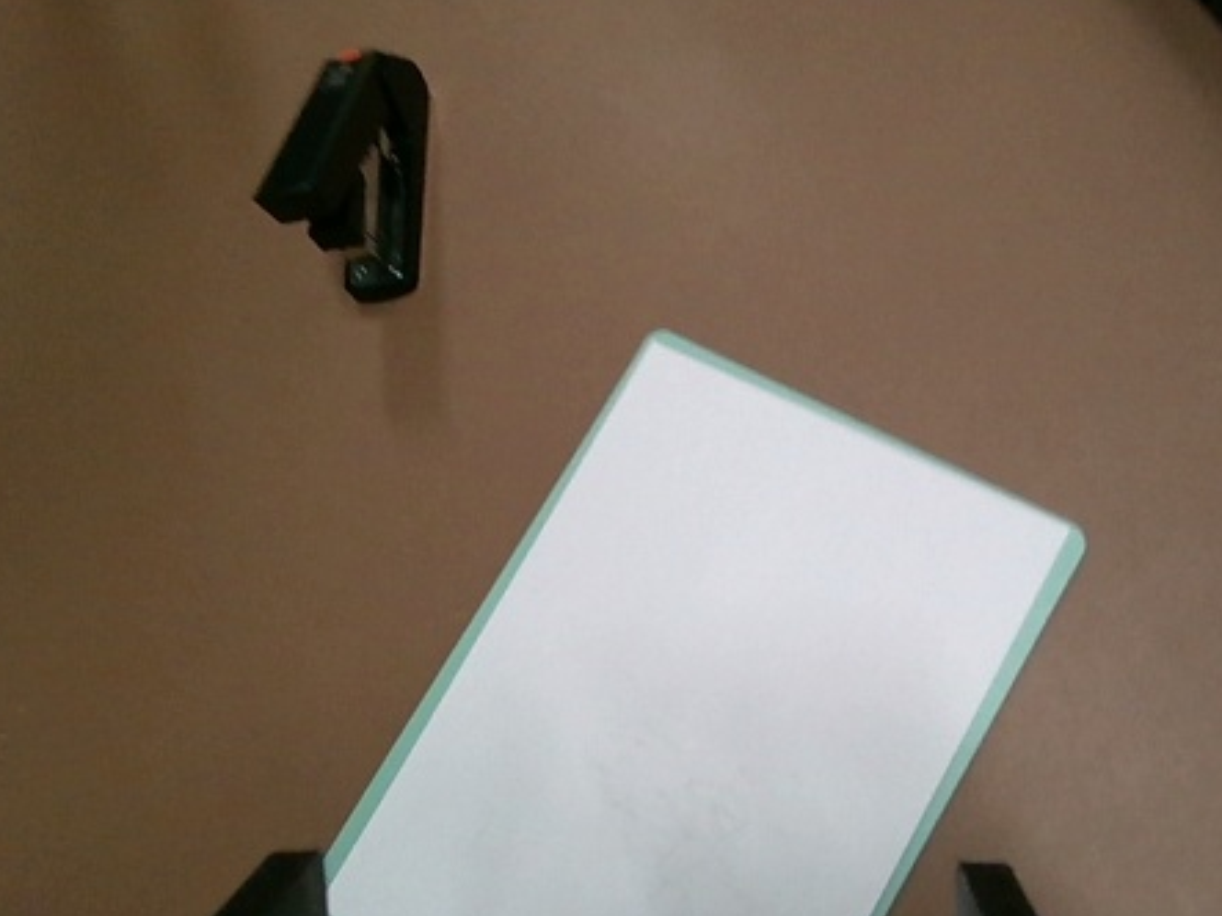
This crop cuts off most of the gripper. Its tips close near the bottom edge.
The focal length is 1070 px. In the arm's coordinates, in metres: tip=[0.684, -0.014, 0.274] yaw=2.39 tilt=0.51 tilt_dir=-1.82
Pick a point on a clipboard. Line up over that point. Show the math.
Clipboard: pixel (638, 834)
Spot straight below the gripper: (874, 867)
Gap right in the image ≈ -0.096 m
Gap up in the image ≈ 0.014 m
Image right, in the arm's axes = (cos(yaw), sin(yaw)) = (cos(2.39), sin(2.39)) = (-0.731, 0.683)
Image up, in the arm's axes = (-sin(yaw), cos(yaw)) = (-0.683, -0.731)
Move = gap right · image right + gap up · image up = -0.096 · (-0.731, 0.683) + 0.014 · (-0.683, -0.731) = (0.061, -0.076) m
New position = tip + move = (0.684, -0.014) + (0.061, -0.076) = (0.745, -0.090) m
Distance to move = √(0.061² + (-0.076)²) = 0.097 m
Lined up already (within 0.02 m)? 0.097 ≥ 0.02, so no
